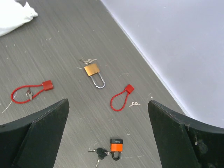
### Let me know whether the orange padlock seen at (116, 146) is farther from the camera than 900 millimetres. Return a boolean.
false

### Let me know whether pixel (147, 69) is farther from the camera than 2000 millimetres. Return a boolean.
false

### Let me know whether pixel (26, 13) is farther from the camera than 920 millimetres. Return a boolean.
false

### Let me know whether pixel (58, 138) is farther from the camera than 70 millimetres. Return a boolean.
true

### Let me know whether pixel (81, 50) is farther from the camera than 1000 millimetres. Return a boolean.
false

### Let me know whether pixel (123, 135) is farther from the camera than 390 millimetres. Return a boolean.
true

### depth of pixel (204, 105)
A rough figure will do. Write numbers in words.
six hundred three millimetres

